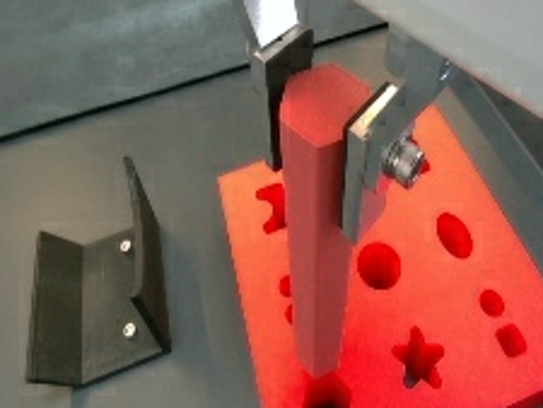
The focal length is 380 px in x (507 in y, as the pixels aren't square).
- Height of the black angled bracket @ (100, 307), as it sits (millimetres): 67
